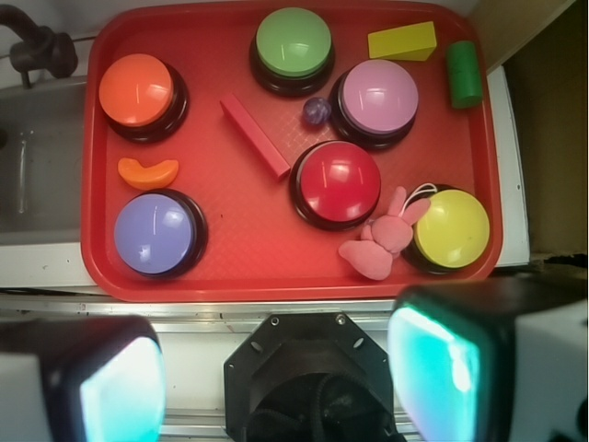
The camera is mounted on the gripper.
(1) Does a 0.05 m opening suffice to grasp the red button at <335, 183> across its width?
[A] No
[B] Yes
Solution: A
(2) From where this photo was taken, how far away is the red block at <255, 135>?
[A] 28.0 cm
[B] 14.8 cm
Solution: A
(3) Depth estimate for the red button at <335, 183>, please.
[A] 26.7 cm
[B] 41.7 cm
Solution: A
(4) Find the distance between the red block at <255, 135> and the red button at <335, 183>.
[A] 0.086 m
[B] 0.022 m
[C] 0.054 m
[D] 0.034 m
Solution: A
